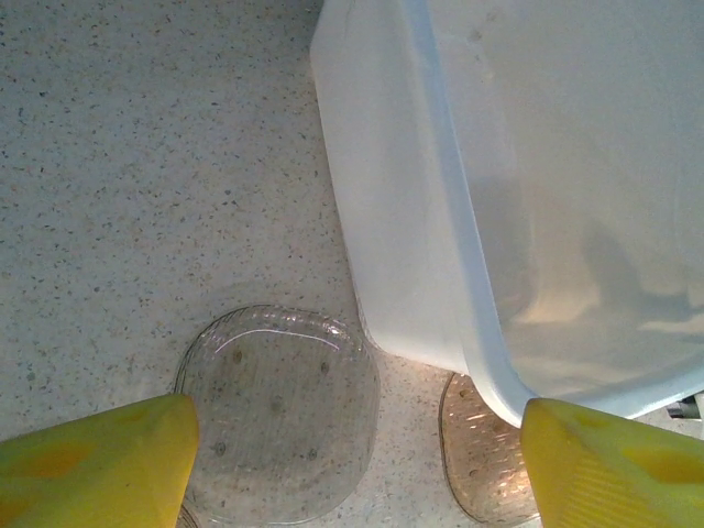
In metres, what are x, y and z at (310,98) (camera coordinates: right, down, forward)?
(-0.034, -0.136, 0.352)

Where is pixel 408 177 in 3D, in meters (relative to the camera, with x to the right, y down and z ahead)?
(0.028, -0.043, 0.214)

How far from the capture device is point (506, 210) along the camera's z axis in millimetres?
407

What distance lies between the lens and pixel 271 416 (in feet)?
1.005

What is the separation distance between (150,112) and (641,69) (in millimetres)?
339

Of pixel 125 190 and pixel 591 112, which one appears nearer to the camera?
pixel 125 190

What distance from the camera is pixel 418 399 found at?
0.348 m

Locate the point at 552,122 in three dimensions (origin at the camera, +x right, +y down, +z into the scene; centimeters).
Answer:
(16.6, -11.6, 35.0)

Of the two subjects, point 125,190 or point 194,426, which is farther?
point 125,190

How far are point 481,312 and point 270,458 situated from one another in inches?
8.23

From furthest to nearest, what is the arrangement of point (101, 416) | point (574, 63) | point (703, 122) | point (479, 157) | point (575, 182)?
point (479, 157) > point (575, 182) > point (574, 63) > point (703, 122) > point (101, 416)

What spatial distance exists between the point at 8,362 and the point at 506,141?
43.3 cm

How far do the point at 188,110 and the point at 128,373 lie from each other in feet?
0.625

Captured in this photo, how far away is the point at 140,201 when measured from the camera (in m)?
0.295

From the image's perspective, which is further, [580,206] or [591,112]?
[580,206]

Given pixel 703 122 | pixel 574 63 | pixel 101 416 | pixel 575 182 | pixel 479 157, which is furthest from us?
pixel 479 157

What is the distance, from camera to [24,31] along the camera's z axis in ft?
0.932

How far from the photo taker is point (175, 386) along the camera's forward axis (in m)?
0.287

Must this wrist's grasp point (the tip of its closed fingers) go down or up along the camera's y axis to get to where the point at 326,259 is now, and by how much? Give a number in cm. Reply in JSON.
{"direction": "up", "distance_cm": 3.8}

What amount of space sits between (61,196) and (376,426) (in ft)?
0.907

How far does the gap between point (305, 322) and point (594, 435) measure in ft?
0.868

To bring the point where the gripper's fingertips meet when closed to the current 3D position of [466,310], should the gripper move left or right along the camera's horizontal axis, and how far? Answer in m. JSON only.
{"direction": "right", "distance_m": 0.044}

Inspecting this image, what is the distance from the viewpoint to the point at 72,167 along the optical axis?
0.283 meters

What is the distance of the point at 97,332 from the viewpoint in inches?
10.81

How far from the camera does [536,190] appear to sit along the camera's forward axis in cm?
39.1

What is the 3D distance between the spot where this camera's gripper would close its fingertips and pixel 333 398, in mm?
241

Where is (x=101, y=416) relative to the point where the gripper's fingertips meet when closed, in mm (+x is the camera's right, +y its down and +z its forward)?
(-48, -6, -14)
